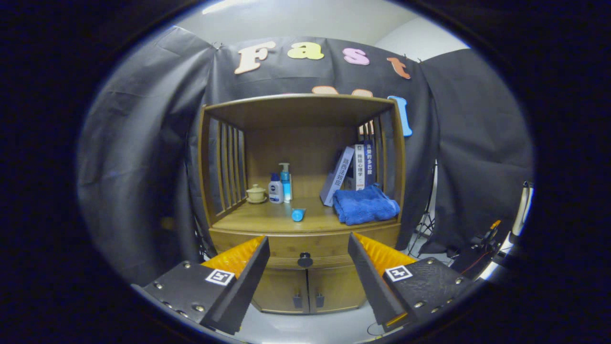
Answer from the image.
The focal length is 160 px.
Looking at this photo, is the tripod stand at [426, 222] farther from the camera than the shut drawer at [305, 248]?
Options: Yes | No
Yes
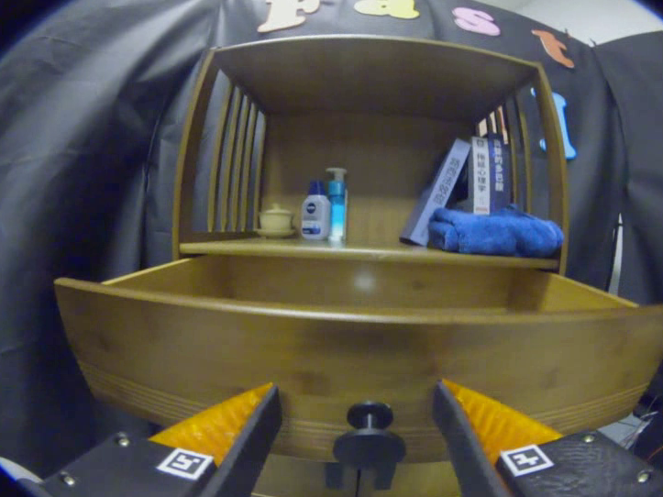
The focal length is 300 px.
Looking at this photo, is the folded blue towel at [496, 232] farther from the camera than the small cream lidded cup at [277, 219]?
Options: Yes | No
No
